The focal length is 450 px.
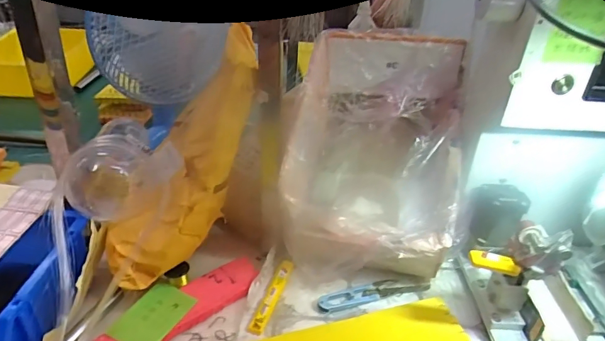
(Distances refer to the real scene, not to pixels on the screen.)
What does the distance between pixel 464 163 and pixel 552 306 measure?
6.76 inches

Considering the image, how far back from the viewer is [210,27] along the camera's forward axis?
0.529 meters

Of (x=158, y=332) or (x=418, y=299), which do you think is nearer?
(x=158, y=332)

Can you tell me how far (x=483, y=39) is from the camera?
1.586ft

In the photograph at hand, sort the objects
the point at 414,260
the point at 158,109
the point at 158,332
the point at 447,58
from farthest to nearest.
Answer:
the point at 158,109
the point at 447,58
the point at 414,260
the point at 158,332

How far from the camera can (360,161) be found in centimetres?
54.2

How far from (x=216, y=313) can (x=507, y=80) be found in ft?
1.199

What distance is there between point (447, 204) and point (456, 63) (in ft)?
0.552

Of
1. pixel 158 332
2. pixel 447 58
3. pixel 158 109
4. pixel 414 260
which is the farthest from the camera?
pixel 158 109

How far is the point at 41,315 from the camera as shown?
386mm

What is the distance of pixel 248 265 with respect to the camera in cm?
49.9

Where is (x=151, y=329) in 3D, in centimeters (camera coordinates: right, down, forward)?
(-14.3, 15.0, 42.5)

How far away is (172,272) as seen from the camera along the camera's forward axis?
47.3cm

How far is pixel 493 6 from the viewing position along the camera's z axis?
0.402 meters

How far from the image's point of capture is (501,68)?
1.434 ft

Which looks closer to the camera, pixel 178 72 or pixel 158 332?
pixel 158 332

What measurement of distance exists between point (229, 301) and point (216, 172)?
0.136 meters

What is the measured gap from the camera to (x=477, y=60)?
495 mm

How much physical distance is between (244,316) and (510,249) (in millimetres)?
262

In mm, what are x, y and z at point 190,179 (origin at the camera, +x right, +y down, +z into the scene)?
(-107, 9, 429)

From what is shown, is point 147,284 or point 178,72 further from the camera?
point 178,72

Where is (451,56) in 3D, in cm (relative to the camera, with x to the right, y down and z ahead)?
(17.1, -13.0, 51.4)

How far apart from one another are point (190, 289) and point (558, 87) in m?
0.408
